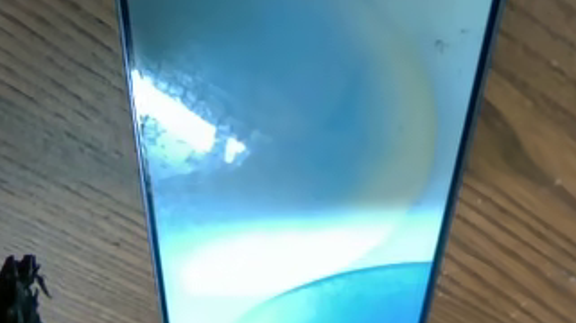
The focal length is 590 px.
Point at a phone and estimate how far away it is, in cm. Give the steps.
Position in the image: (311, 121)
Endpoints: (131, 106), (474, 120)
Span in the image = √((474 - 131)² + (120 - 106)²) = 343 px
Real span ≈ 7.6 cm
Depth = focal length × real span / span in the image = 590 × 7.6 / 343 = 13.1 cm
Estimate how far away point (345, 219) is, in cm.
14.5
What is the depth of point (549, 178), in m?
0.151
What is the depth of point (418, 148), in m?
0.135
